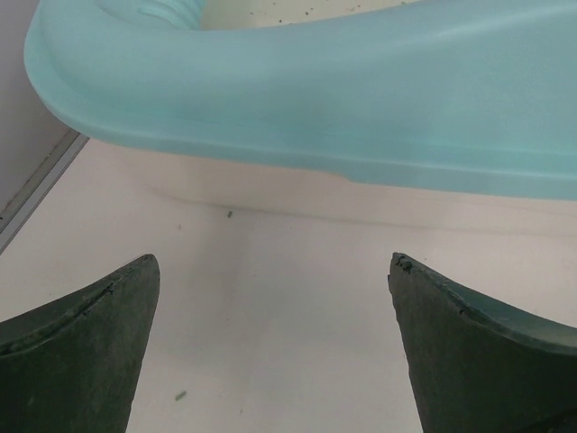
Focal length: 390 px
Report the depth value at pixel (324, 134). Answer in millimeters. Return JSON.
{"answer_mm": 165}
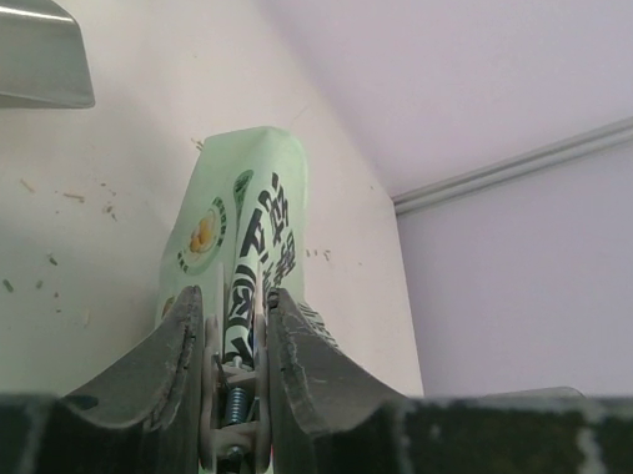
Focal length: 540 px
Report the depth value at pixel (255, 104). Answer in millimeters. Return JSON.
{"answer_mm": 547}
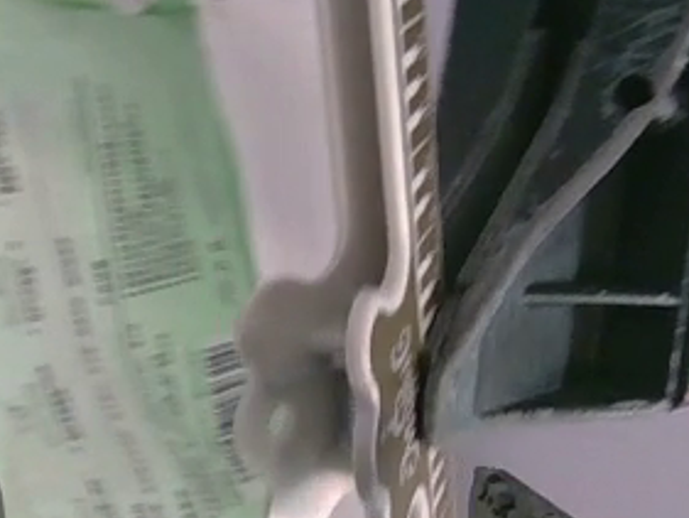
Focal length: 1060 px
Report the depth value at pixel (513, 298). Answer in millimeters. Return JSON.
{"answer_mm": 188}
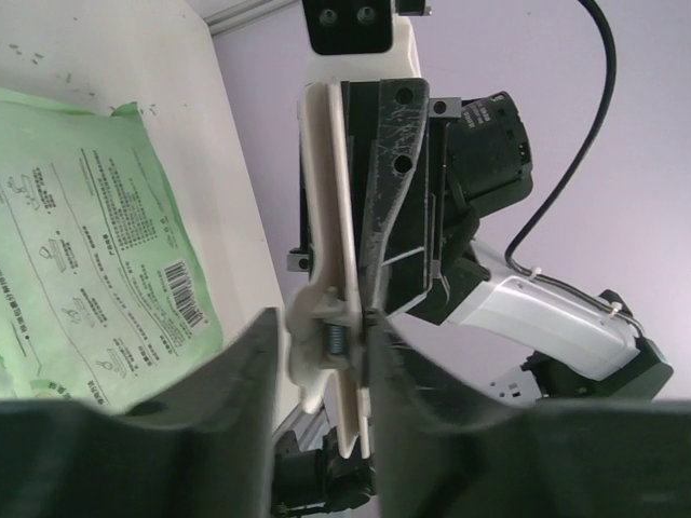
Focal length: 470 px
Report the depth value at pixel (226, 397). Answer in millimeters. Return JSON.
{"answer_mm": 77}
